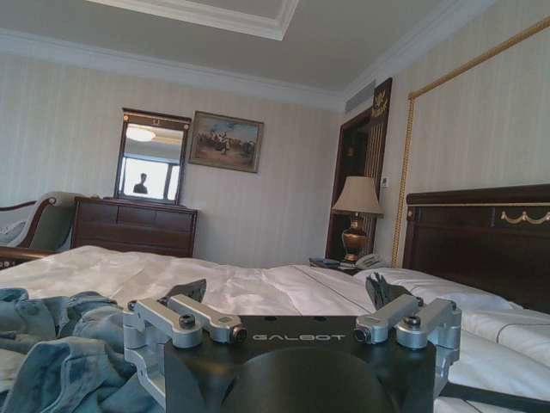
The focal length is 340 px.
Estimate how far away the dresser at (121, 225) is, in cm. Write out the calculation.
Physical span ≈ 113.4 cm
Edge pixels: (75, 221), (194, 232)
Apparent span = √((194 − 75)² + (232 − 221)²) = 120 px
Depth = focal length × physical span / apparent span = 340 × 113.4 / 120 = 321.3 cm
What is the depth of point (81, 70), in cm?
364.7
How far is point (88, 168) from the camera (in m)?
3.66
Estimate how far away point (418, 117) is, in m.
2.51
